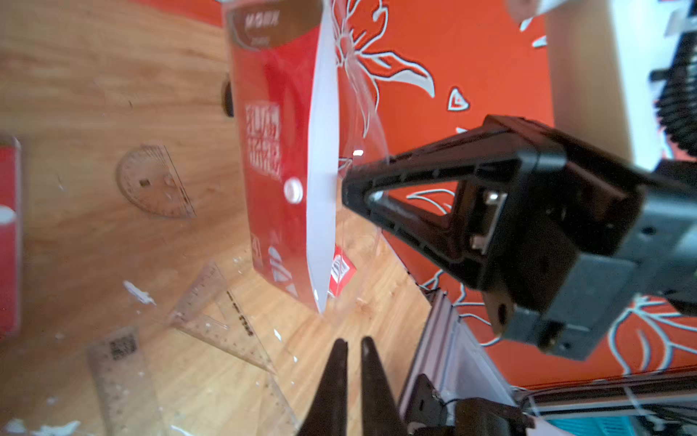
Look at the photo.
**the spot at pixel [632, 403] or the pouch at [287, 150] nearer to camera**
The pouch at [287, 150] is nearer.

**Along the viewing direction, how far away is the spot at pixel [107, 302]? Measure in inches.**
The spot at pixel [107, 302] sits about 8.1 inches away.

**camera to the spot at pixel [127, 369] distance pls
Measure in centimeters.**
Close to 19.5 centimeters.

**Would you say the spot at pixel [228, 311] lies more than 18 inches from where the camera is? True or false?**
False

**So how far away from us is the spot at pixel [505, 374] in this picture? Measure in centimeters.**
Roughly 55.9 centimeters from the viewpoint.

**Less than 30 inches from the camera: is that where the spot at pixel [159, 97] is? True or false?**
True

